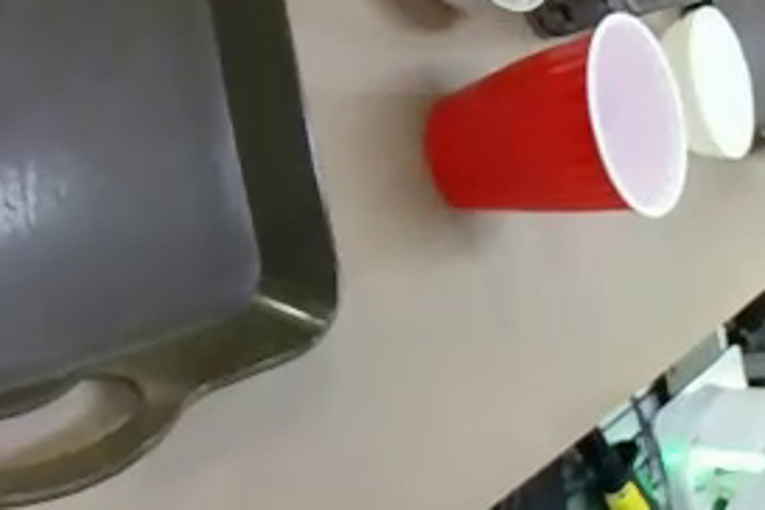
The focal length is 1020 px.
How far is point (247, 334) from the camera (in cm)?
39.7
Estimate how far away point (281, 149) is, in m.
0.415
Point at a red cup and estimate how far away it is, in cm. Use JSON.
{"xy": [573, 127], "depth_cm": 45.3}
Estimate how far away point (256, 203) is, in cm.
42.3
